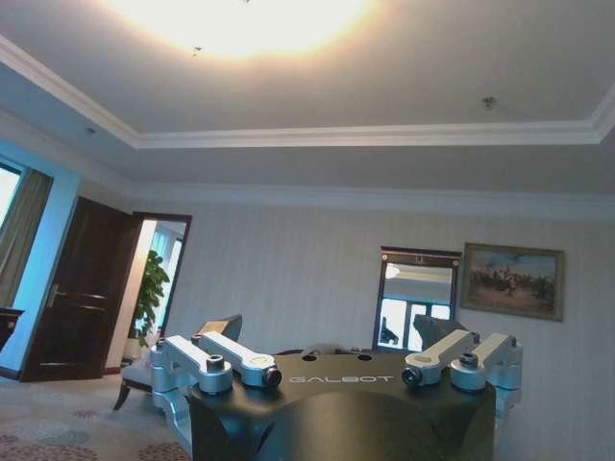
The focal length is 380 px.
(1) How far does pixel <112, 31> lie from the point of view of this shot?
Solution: 2.40 meters
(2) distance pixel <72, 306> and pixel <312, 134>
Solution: 3.31 meters
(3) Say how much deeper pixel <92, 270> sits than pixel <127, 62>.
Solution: 1.74 meters
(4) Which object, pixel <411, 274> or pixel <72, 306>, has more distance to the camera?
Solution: pixel <72, 306>
